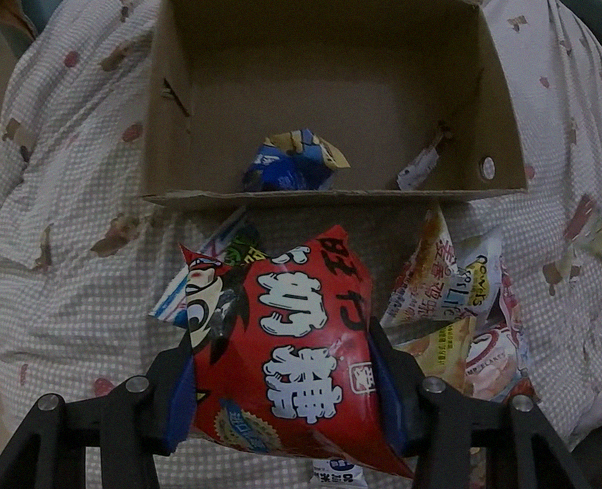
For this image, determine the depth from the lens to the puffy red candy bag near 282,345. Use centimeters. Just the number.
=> 8.7
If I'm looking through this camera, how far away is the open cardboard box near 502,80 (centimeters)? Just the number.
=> 20.5
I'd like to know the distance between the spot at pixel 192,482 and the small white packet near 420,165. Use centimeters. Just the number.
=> 33.5
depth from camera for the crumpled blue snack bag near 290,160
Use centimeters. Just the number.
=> 23.9
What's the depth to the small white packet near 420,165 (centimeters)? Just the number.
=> 28.1
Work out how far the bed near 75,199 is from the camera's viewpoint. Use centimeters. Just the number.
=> 26.2
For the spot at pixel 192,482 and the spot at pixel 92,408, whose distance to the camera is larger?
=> spot at pixel 192,482
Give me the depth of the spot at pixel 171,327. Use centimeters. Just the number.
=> 22.6
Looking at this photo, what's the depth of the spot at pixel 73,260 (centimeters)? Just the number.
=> 24.3
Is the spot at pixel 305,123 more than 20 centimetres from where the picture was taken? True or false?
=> True
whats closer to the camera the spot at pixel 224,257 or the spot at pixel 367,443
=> spot at pixel 367,443
